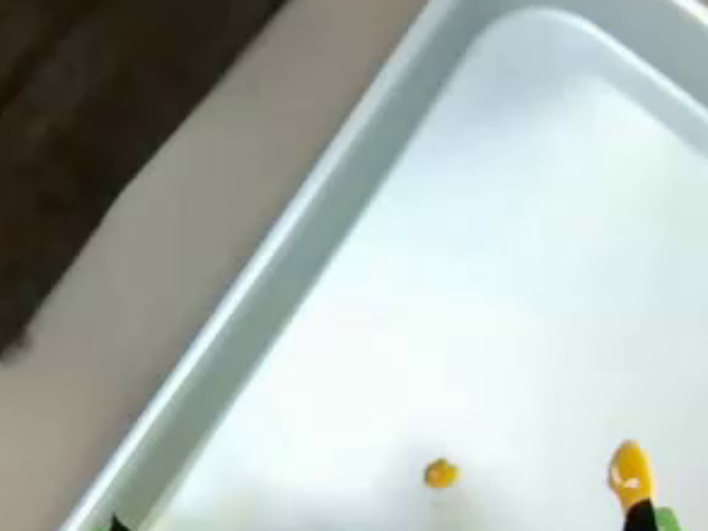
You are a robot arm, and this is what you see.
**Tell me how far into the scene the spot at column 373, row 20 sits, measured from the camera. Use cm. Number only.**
27.1

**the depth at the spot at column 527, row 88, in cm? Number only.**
27.4

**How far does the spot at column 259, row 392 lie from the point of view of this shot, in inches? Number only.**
9.7

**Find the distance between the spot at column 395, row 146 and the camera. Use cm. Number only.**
25.8

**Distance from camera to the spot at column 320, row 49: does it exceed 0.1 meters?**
Yes

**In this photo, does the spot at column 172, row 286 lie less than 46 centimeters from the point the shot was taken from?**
Yes

